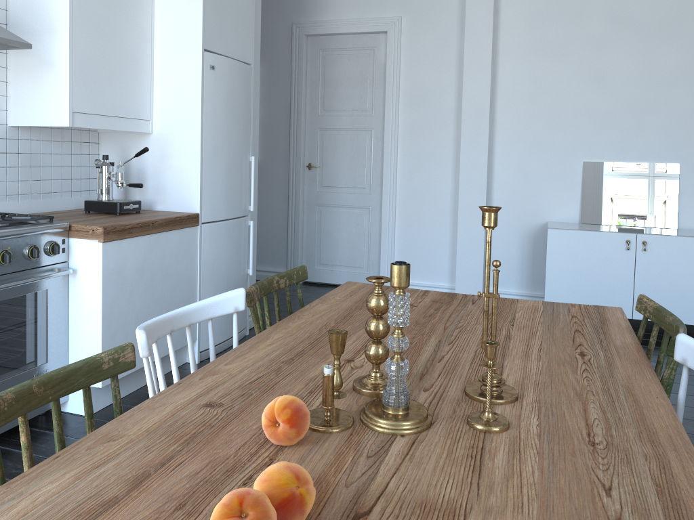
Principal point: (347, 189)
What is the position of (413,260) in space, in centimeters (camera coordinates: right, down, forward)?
(59, 64, 533)

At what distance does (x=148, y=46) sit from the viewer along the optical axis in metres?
3.41

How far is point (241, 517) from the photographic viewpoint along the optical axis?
2.37 ft

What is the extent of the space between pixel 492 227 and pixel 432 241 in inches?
159

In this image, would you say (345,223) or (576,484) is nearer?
(576,484)

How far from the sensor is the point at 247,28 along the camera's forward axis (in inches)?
151

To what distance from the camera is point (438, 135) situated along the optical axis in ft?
17.1

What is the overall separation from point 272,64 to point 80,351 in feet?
11.7

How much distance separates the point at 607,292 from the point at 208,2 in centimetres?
336

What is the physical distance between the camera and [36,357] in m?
2.59

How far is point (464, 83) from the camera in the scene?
4928mm

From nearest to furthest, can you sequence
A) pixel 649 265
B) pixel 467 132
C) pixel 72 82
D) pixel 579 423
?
pixel 579 423
pixel 72 82
pixel 649 265
pixel 467 132

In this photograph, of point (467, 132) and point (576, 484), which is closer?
point (576, 484)

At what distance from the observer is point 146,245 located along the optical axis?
2.97 metres

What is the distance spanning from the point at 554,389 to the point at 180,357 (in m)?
2.58

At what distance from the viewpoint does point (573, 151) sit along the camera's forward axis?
487cm

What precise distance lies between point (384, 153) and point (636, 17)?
2292 millimetres

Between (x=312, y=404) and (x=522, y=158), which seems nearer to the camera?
(x=312, y=404)

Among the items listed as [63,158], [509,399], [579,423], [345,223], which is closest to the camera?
[579,423]

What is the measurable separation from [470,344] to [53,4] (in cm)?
251

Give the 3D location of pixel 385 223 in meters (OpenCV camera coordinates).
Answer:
(0.34, 0.31, 5.37)

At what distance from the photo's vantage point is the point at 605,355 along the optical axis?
157 centimetres

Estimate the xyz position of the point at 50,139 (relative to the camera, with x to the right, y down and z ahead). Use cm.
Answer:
(-161, -27, 325)
